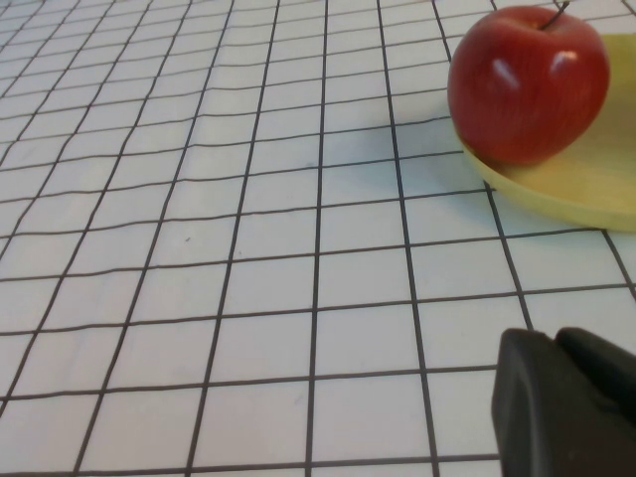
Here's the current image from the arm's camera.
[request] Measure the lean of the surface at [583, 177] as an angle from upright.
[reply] roughly 89 deg
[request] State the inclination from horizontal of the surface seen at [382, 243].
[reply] roughly 0 deg
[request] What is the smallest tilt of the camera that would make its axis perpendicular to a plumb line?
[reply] roughly 41 deg
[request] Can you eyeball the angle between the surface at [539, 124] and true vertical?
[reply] roughly 4 deg
